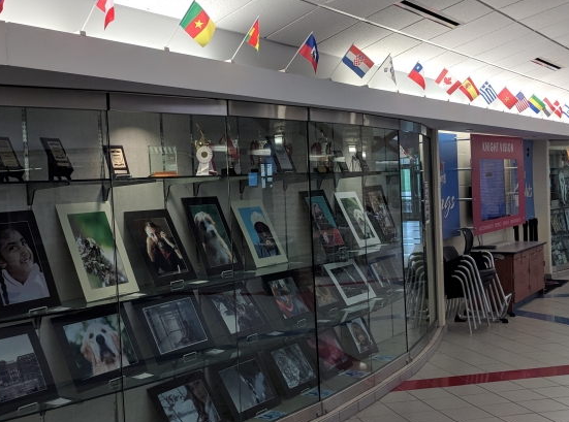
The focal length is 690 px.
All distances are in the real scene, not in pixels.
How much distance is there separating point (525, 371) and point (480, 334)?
1.67 meters

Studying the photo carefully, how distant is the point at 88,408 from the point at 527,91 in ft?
27.0

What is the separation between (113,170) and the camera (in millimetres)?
3861

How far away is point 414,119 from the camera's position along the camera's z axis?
688cm

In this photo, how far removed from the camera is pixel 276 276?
4.96 metres

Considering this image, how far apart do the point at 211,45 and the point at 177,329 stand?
1.85 m

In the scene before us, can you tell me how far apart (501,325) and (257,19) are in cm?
563

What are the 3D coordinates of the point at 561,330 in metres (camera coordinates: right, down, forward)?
(3.15, 1.37, 8.01)

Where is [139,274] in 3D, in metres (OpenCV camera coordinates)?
(-0.85, 0.38, 4.04)

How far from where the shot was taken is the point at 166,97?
4.03m

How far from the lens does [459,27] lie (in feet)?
20.6

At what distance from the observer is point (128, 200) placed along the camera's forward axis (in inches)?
159

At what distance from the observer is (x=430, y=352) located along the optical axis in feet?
23.1

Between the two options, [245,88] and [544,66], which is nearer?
[245,88]

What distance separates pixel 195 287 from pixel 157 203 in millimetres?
583

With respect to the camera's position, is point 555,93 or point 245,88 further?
point 555,93

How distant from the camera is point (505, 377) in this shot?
6158 mm

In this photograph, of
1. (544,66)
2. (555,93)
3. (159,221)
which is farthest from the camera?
(555,93)

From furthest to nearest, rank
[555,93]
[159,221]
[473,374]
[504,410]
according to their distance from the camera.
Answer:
[555,93], [473,374], [504,410], [159,221]

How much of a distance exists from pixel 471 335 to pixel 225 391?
4325 millimetres

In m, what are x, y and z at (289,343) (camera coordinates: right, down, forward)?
(0.04, 0.96, 5.01)

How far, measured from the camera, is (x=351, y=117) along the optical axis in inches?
223
